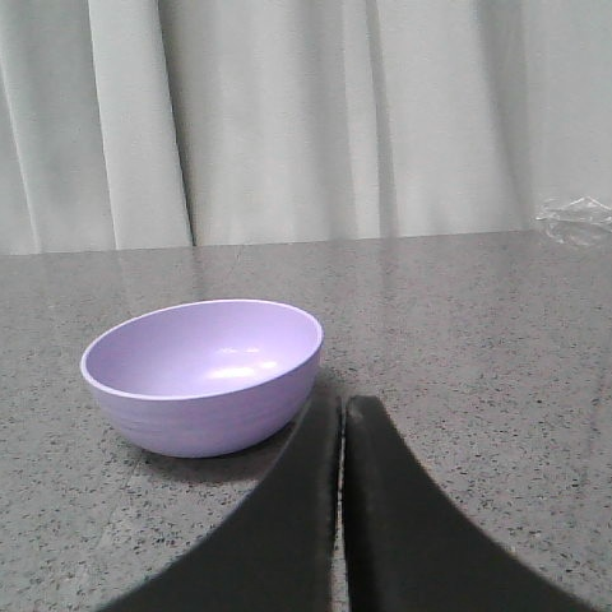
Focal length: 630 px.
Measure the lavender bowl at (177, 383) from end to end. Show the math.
Physical size: about 11.6 cm
Opposite edges: (94, 397), (319, 360)
Size in pixels = sqrt((319 - 94)^2 + (397 - 360)^2) = 228 px
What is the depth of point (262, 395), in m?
0.314
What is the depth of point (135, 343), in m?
0.393
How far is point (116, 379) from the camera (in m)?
0.370
